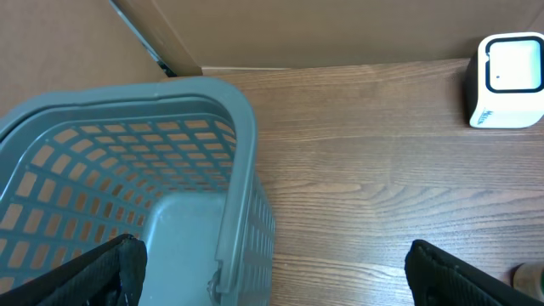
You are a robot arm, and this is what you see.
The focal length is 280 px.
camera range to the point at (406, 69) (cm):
52.9
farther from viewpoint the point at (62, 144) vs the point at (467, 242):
point at (467, 242)
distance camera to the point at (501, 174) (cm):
41.3
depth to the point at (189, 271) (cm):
43.9
